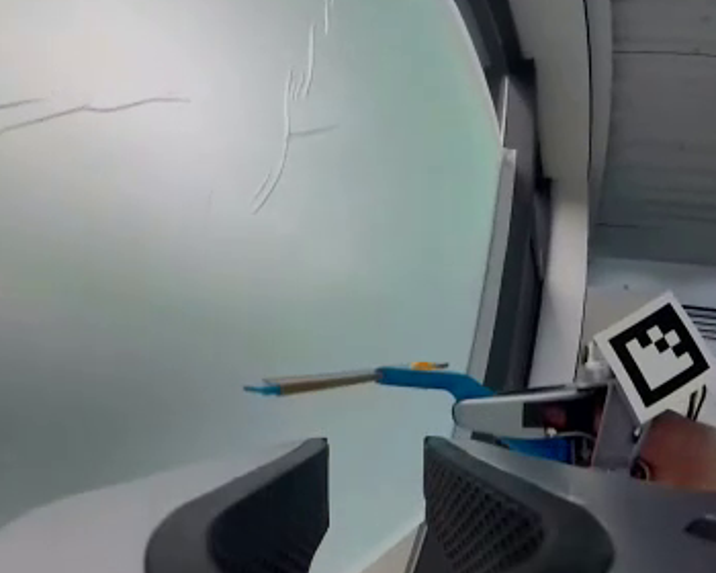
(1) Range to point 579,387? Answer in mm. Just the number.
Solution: 176
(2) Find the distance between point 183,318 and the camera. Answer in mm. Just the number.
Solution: 226
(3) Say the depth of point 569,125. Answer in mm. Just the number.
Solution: 1357
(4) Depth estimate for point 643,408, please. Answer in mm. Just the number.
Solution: 139
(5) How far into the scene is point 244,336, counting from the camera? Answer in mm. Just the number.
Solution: 272
